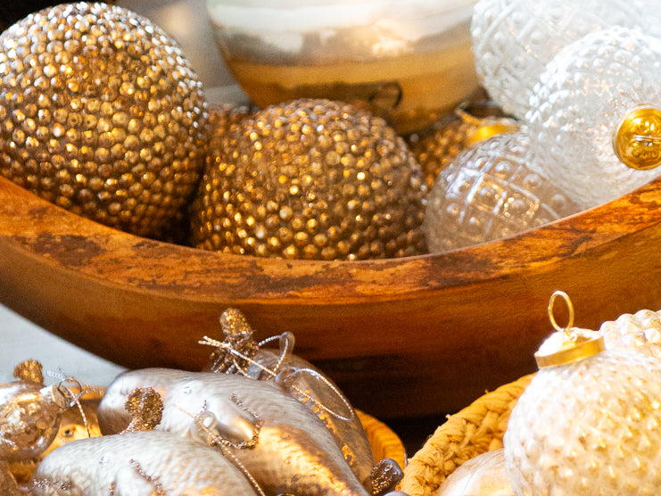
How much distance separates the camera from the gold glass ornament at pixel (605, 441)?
Approximately 72.2cm.
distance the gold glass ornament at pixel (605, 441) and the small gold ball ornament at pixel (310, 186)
Approximately 26.4cm.
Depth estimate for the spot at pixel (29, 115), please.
Approximately 91.7cm.
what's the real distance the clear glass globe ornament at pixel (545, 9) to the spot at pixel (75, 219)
Approximately 23.4cm.
